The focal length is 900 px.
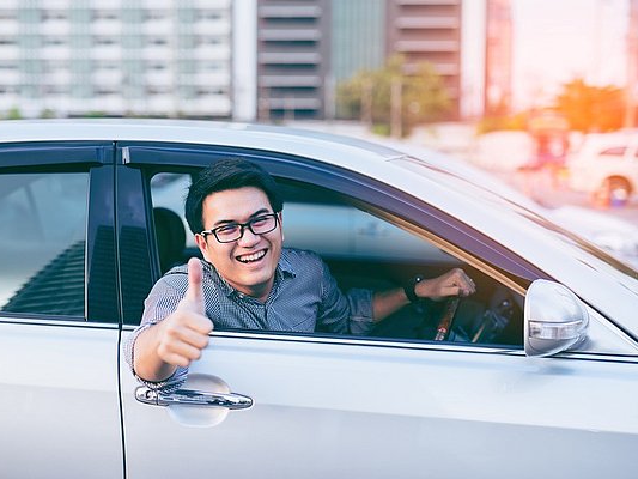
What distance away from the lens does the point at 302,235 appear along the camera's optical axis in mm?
5128

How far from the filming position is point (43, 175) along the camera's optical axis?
2.29 m

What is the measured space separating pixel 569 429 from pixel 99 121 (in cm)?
139

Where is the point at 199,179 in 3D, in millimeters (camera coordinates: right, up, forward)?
(-293, 148, 2212)

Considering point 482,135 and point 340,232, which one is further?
point 482,135

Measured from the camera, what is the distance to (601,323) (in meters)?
1.99

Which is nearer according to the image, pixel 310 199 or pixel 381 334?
pixel 381 334

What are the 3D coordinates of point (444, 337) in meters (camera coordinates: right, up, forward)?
(0.34, -0.27, 2.47)

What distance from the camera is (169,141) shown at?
7.27ft

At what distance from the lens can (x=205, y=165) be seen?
7.21 feet

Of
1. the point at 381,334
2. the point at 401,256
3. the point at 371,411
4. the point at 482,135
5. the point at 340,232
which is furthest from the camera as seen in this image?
the point at 482,135

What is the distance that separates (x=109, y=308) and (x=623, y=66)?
33.2 metres

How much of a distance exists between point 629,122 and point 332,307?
28229 mm

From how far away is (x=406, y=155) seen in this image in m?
2.59

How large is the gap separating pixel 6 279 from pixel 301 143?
0.86 meters

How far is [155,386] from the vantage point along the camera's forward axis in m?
1.98

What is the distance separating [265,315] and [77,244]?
1.71 ft

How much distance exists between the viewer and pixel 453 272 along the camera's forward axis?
2510mm

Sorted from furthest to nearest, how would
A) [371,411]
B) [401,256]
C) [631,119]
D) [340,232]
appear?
[631,119] → [340,232] → [401,256] → [371,411]

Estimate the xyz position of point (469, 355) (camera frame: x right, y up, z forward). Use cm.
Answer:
(34, -26, 203)

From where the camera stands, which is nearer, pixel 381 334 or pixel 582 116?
pixel 381 334

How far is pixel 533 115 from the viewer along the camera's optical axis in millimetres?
28719

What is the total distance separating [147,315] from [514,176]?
2175 centimetres
